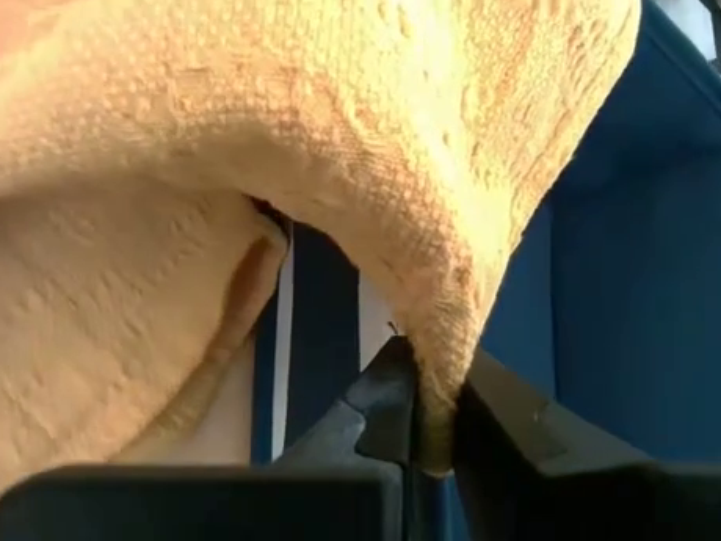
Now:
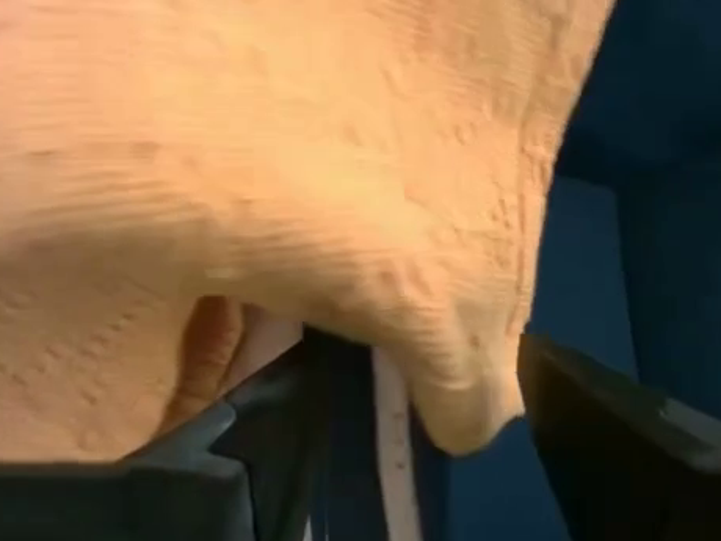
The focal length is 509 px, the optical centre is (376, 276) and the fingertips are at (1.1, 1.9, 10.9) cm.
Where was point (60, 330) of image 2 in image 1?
[116, 261]
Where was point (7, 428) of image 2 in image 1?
[60, 343]
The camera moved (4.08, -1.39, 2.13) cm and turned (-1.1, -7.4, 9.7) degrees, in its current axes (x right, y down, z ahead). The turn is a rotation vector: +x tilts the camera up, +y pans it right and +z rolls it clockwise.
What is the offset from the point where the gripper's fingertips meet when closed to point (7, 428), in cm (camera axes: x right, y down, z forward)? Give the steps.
Same point in image 1: (60, 343)
Lens distortion: small
Without the rotation = (60, 343) rotated by (1.1, 7.4, -9.7) degrees = (159, 372)
Disparity in x = 159 - 7 = 152 px
Pixels from centre = 159 - 376 = -217 px
Depth = (focal length * move right - pixels from centre * move ahead) / disparity = (509 * 4.08 - (-217) * 2.13) / 152 = (2076.72 - (-462.21)) / 152 = 2538.93 / 152 = 16.7 cm
Right of the camera ≈ -12.3 cm
Down from the camera ≈ 5.1 cm
Offset = (right, down, depth) - fingertips = (-12.3, 5.1, 16.7) - (1.1, 1.9, 10.9) = (-13.4, 3.2, 5.8) cm
Between the fingers? no
